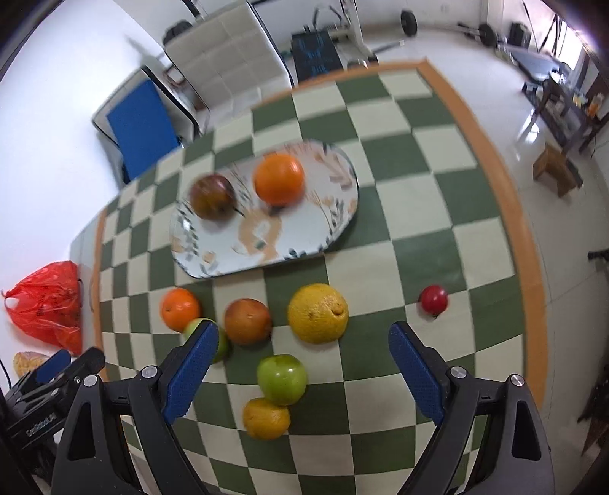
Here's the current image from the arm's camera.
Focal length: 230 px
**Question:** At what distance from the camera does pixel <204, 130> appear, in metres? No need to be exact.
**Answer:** 0.85 metres

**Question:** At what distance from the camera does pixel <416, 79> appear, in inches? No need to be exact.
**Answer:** 11 inches

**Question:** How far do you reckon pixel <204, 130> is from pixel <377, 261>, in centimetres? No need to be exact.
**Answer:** 96 centimetres

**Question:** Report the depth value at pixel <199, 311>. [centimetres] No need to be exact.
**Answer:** 30 centimetres

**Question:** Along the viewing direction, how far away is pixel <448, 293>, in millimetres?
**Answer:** 228 millimetres

